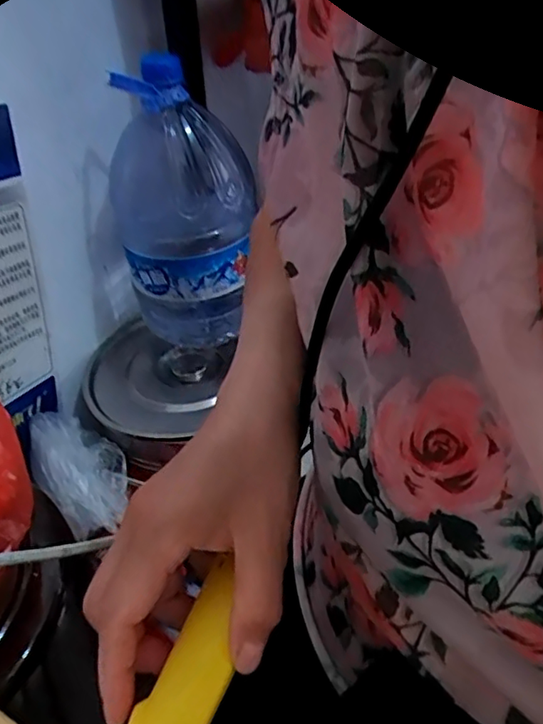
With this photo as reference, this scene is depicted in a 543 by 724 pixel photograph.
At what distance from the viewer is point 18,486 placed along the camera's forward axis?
49.6 cm

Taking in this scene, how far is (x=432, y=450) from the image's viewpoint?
223 mm

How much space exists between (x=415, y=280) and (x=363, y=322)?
2.6cm

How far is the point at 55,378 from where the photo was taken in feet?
2.872

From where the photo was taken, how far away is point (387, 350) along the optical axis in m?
0.224

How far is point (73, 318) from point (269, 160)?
709 millimetres

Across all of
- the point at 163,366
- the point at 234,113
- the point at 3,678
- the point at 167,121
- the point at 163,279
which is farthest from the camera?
the point at 234,113

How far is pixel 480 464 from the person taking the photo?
0.720 feet

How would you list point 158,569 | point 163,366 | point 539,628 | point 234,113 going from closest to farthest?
point 539,628 < point 158,569 < point 163,366 < point 234,113

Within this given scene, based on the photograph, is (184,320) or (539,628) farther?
(184,320)

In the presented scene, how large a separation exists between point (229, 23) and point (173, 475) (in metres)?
1.039

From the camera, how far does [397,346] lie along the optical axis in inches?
8.80

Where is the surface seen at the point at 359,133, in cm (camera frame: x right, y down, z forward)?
(3.3, -8.7, 21.4)

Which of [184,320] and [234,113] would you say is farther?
[234,113]

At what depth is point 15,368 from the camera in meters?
0.812

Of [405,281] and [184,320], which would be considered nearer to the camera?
[405,281]

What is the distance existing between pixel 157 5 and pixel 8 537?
75.8 cm

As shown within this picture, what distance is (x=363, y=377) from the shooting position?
24.5 centimetres

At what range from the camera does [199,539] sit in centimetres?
25.8

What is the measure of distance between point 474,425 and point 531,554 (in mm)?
53

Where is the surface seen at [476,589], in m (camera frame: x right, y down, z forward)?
(0.082, 0.091, 0.225)

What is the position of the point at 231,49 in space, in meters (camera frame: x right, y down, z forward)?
(-0.077, -0.595, 1.074)

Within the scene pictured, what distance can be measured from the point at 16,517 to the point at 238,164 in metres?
0.584
